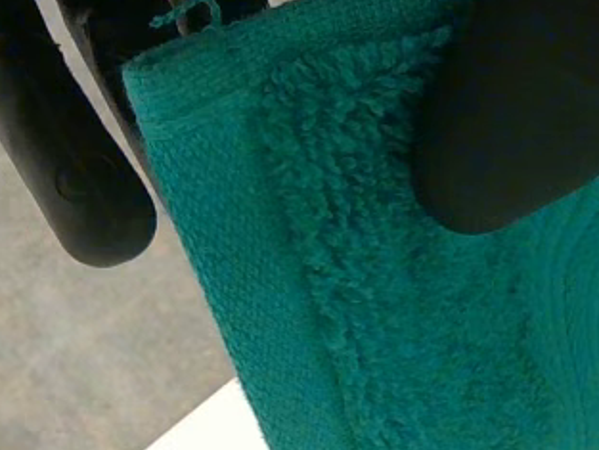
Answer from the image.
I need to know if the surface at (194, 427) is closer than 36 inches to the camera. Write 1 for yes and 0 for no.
1
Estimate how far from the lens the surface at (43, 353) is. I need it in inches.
approximately 26.6 inches
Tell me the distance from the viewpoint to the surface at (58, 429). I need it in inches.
approximately 27.3 inches
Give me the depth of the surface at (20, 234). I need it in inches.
approximately 25.6 inches
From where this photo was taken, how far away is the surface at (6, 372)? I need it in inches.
approximately 26.5 inches
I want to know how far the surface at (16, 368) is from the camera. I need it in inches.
approximately 26.6 inches
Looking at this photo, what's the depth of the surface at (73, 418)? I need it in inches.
approximately 27.3 inches
